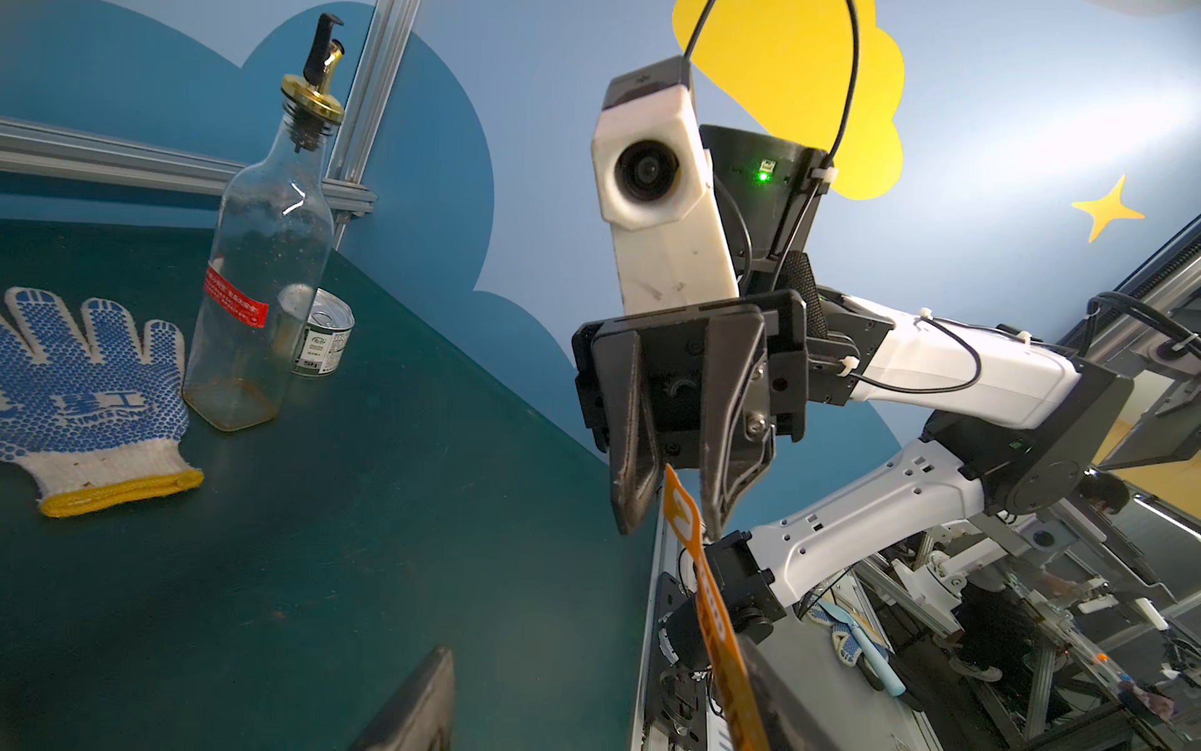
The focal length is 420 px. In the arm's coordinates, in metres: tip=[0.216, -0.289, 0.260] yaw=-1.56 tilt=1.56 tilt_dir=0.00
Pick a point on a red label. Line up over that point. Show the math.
Red label: pixel (244, 308)
Spot straight below the gripper: below the image
Offset right in the image ≈ -0.211 m
Offset up in the image ≈ 0.236 m
Image right, in the arm's axes = (cos(yaw), sin(yaw)) = (cos(-1.56), sin(-1.56)) = (0.011, -1.000)
Image up, in the arm's axes = (-sin(yaw), cos(yaw)) = (1.000, 0.011)
Move = offset right × image right + offset up × image up = -0.211 × (0.011, -1.000) + 0.236 × (1.000, 0.011) = (0.234, 0.214) m
Goal = tip + move = (0.216, -0.289) + (0.234, 0.214) = (0.450, -0.075) m
Length of the move = √(0.234² + 0.214²) = 0.317 m
Lined up already (within 0.02 m)? 0.317 ≥ 0.02, so no
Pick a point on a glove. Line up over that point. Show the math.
Glove: pixel (94, 413)
Spot straight below the gripper: below the image
Offset right in the image ≈ -0.261 m
Offset up in the image ≈ 0.196 m
Image right, in the arm's axes = (cos(yaw), sin(yaw)) = (cos(-1.56), sin(-1.56)) = (0.011, -1.000)
Image up, in the arm's axes = (-sin(yaw), cos(yaw)) = (1.000, 0.011)
Move = offset right × image right + offset up × image up = -0.261 × (0.011, -1.000) + 0.196 × (1.000, 0.011) = (0.193, 0.263) m
Goal = tip + move = (0.216, -0.289) + (0.193, 0.263) = (0.409, -0.026) m
Length of the move = √(0.193² + 0.263²) = 0.326 m
Lined up already (within 0.02 m)? 0.326 ≥ 0.02, so no
